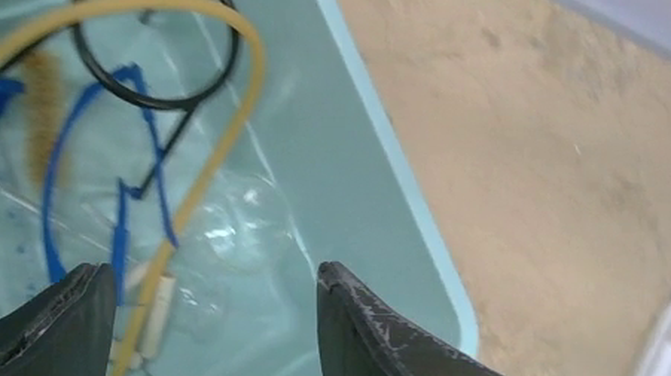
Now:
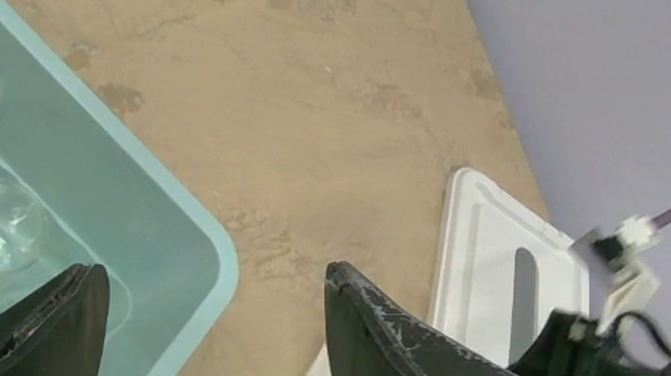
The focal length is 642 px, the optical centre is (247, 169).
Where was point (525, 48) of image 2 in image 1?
out of view
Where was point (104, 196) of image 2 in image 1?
[357, 231]
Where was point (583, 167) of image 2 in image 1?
out of view
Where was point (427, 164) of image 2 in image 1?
[646, 282]
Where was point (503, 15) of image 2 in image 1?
out of view
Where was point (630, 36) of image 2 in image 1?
out of view
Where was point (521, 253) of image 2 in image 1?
out of view
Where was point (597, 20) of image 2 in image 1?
out of view
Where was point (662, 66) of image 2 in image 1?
out of view
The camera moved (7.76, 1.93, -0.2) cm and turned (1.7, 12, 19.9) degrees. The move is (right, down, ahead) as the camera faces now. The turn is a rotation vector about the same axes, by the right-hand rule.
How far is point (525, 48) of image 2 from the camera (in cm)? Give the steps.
In image 1: out of view, so can't triangulate
Estimated depth ≈ 80.6 cm
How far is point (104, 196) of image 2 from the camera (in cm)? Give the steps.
In image 1: (357, 231)
Lens distortion: small
Without the rotation = (357, 231) rotated by (-1.7, -12, -19.9) degrees = (242, 231)
Disparity in x = 242 - 104 = 138 px
Pixels from centre = 242 - 247 = -5 px
Depth = (focal length · move right - pixels from centre · move ahead) / disparity = (642 · 7.76 - (-5) · (-0.2)) / 138 = (4981.92 - 1) / 138 = 4980.92 / 138 = 36.1 cm
